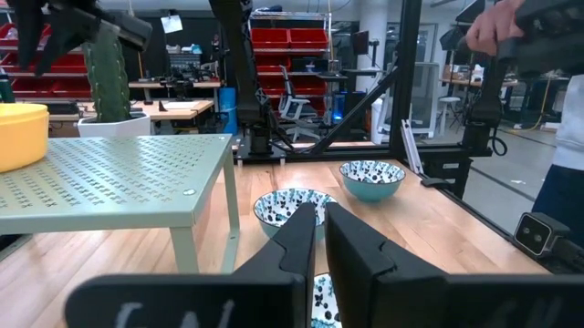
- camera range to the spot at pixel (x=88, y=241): 43.1 cm
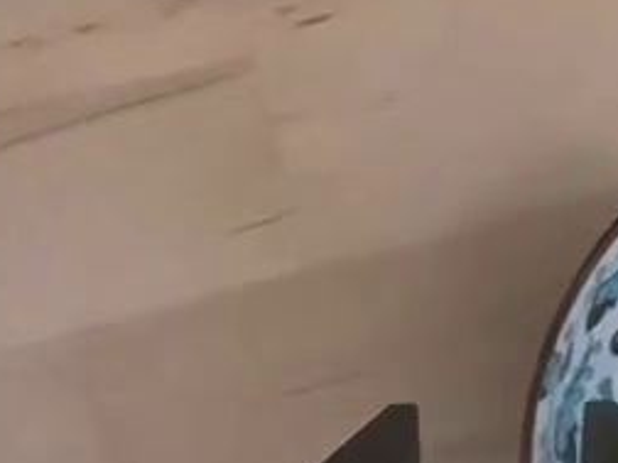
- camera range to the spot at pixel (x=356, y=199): 17.2 cm
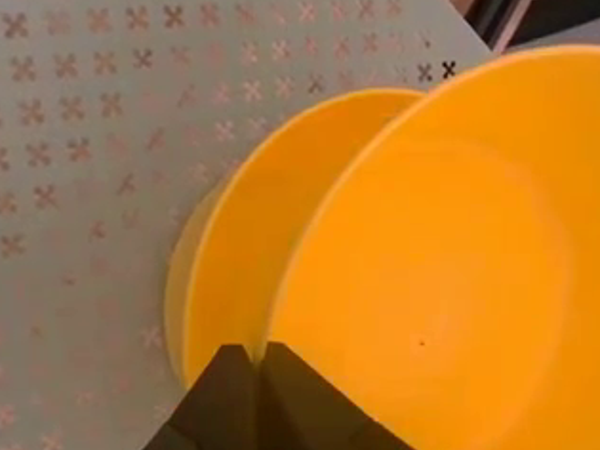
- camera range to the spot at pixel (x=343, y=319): 14.5 cm
